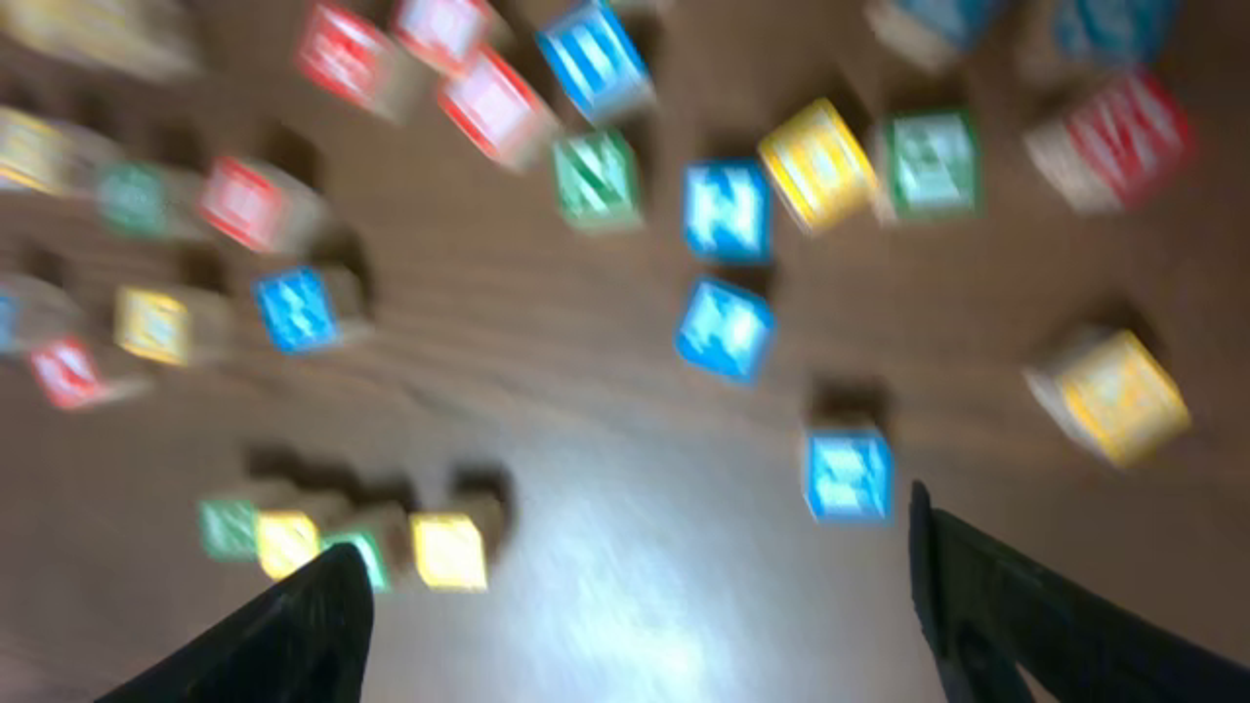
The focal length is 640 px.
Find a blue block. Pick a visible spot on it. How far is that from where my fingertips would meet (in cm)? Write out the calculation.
Where the fingertips would meet: pixel (617, 581), depth: about 9.5 cm
Blue block: pixel (583, 41), depth: about 24.2 cm
Ahead = object depth - fingertip depth = 24.2 - 9.5 = 14.7 cm
Right of the fingertips: about -1.4 cm
Down from the fingertips: about -15.3 cm
Distance = sqrt(ahead^2 + right^2 + down^2) = sqrt(14.7^2 + (-1.4)^2 + (-15.3)^2) = 21.3 cm
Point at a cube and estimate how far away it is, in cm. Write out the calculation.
Pixel: (727, 186)
Opposite edges: (686, 211), (768, 211)
Size in the image = 768 - 686 = 82 px
Physical size: about 3.1 cm
Depth = focal length * physical size / size in the image = 640 * 3.1 / 82 = 24.2 cm
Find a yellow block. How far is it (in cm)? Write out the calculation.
Pixel: (813, 157)
Opposite edges: (781, 194), (856, 142)
Size in the image = sqrt((856 - 781)^2 + (194 - 142)^2) = 91 px
Physical size: about 3.2 cm
Depth = focal length * physical size / size in the image = 640 * 3.2 / 91 = 22.5 cm
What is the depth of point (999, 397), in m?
0.263
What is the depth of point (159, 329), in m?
0.292
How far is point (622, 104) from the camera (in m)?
0.267
